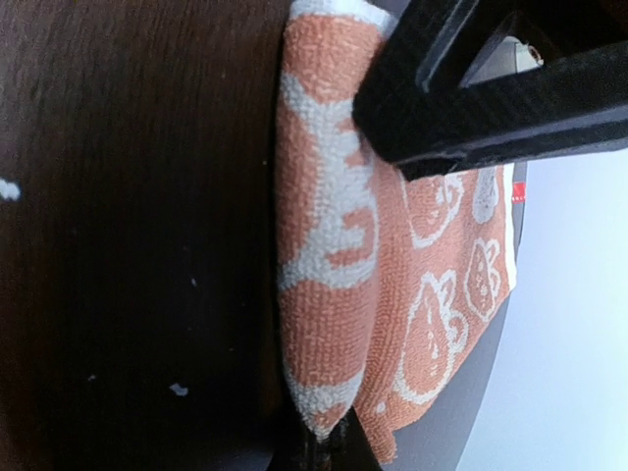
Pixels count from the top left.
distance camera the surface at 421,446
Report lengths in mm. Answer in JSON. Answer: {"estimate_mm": 223}
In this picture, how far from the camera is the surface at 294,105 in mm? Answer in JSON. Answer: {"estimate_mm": 63}
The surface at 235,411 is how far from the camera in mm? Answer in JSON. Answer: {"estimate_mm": 73}
